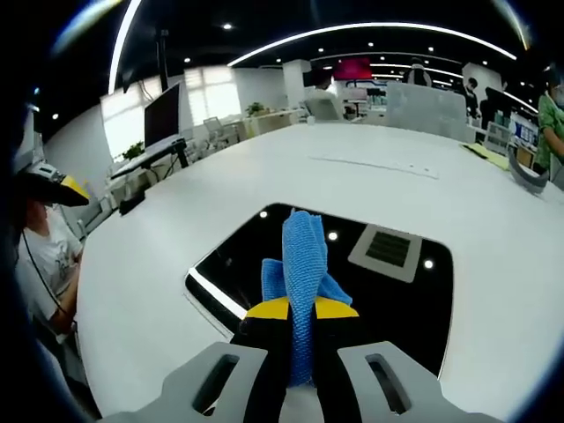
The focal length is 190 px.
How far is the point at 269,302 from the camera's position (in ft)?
0.310

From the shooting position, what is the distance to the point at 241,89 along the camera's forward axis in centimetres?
450.2

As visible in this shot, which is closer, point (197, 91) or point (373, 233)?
point (373, 233)

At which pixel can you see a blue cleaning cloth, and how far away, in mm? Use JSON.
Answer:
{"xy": [302, 263], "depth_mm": 108}

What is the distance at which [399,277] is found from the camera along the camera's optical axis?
127mm

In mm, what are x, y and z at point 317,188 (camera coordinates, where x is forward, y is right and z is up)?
(287, 40, 43)

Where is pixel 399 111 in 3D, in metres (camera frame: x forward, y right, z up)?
(0.715, 0.543, 0.528)

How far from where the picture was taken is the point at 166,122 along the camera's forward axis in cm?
56.3

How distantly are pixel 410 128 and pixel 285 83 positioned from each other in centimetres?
594.3

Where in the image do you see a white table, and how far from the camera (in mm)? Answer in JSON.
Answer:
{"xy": [159, 256], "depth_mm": 201}

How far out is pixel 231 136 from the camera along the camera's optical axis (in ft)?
12.882

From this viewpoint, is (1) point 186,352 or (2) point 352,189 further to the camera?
(2) point 352,189

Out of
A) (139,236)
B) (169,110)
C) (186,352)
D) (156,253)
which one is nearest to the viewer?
(186,352)

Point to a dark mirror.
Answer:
(387, 295)

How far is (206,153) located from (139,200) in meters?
4.072

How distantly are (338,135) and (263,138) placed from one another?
323 mm

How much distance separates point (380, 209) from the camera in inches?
8.58

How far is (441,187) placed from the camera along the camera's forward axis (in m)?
0.240

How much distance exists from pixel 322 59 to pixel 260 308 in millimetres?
6948

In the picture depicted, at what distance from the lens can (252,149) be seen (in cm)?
60.3
